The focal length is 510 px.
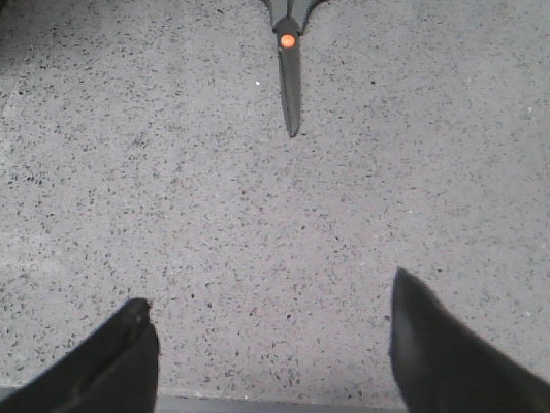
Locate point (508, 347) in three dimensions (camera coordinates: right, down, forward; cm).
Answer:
(12.4, 7.5, 27.6)

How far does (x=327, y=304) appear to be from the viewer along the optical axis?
0.276 meters

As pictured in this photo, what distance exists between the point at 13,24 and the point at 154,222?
18.5 centimetres

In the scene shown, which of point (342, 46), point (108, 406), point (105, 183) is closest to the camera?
point (108, 406)

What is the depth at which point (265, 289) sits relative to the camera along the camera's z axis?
275mm

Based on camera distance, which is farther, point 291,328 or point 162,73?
point 162,73

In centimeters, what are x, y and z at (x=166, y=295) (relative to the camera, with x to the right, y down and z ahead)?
(-5.7, 4.7, 26.6)

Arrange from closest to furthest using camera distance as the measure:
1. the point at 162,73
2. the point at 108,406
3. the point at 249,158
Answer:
1. the point at 108,406
2. the point at 249,158
3. the point at 162,73

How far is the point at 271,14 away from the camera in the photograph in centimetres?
37.6

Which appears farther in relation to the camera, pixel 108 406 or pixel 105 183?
pixel 105 183

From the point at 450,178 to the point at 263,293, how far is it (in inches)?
5.74

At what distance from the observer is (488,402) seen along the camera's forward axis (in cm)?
7.4

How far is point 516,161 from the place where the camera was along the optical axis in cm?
34.2

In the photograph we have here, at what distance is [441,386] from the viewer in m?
0.091

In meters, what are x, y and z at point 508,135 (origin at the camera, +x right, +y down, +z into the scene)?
(0.160, -0.049, 0.353)

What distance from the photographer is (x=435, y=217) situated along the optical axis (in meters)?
0.311

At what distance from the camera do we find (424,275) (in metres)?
0.291

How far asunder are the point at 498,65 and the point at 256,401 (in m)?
0.303

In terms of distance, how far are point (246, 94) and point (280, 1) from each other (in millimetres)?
91

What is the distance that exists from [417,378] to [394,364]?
1.6 cm

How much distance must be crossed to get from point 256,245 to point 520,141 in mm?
201

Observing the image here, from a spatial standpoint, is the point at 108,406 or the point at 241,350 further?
the point at 241,350

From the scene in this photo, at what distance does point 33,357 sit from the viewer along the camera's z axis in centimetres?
24.4
